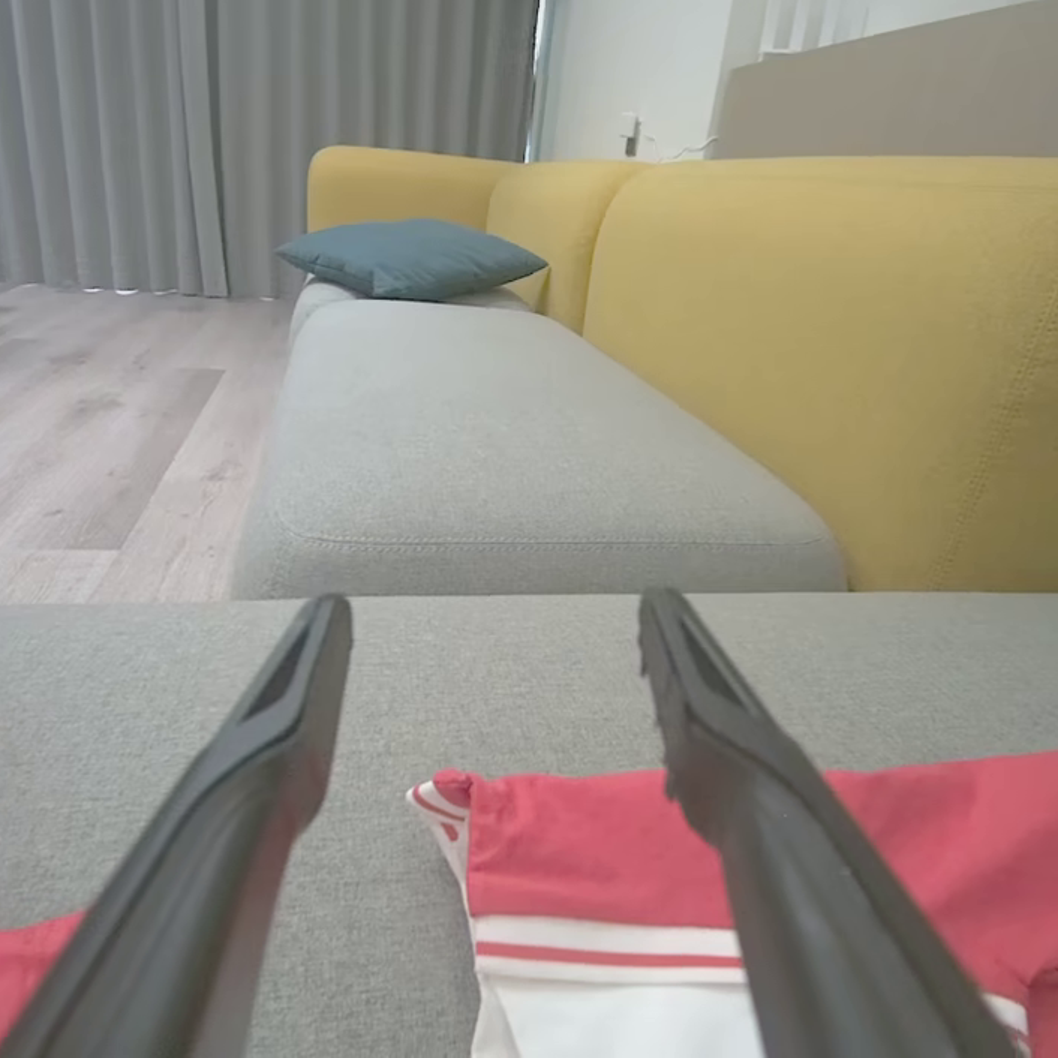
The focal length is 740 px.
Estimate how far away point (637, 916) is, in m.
0.222
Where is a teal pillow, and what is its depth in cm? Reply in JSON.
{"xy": [420, 258], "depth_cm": 160.9}
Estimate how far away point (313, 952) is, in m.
0.228
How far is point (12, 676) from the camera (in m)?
0.347
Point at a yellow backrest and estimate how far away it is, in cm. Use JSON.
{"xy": [973, 333], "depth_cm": 60.8}
